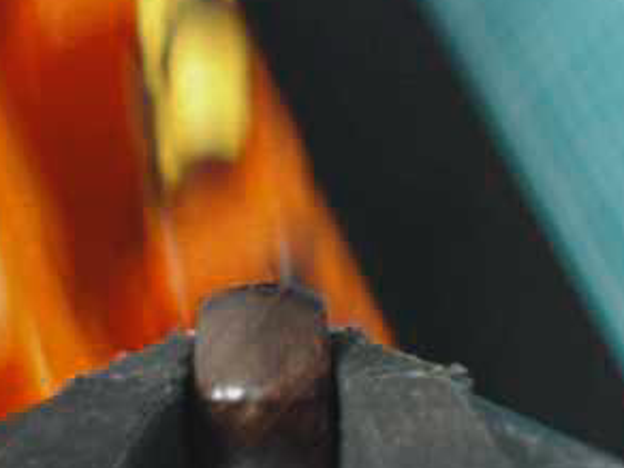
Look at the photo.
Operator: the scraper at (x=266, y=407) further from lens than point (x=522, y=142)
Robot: No
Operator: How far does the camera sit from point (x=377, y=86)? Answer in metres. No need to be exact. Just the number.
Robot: 0.66
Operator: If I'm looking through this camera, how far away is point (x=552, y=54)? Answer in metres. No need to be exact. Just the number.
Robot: 0.57
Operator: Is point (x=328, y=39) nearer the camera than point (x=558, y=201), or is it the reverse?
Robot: point (x=558, y=201)
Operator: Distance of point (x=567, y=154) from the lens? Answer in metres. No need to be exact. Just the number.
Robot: 0.58
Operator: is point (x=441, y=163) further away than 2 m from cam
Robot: No
